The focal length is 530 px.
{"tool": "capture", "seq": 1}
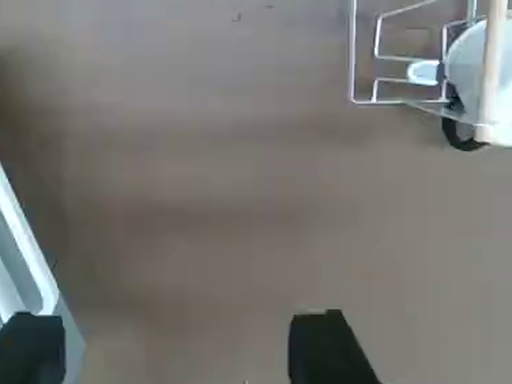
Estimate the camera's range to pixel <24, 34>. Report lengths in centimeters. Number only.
52.5
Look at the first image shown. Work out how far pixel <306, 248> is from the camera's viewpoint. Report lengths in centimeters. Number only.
63.5
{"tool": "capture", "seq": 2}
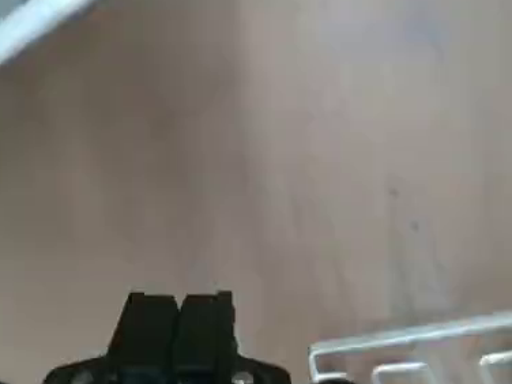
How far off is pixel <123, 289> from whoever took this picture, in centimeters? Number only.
46.2
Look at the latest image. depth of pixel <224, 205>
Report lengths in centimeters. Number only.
43.5
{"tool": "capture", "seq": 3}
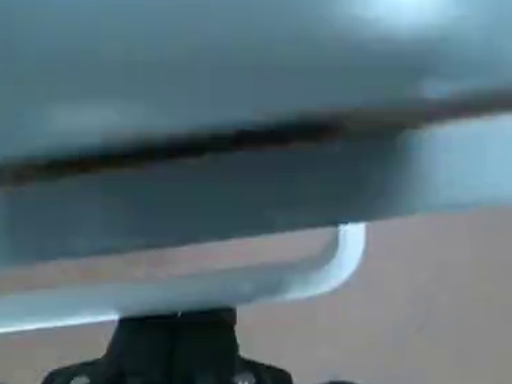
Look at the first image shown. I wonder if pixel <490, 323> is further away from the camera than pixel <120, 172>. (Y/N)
Y
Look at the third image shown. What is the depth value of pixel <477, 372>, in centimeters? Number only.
44.0
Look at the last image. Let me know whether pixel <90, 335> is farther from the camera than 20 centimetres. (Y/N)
Y
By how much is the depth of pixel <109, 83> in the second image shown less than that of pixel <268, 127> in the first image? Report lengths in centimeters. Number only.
17.8
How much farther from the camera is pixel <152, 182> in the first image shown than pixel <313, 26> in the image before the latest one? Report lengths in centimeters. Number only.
19.8
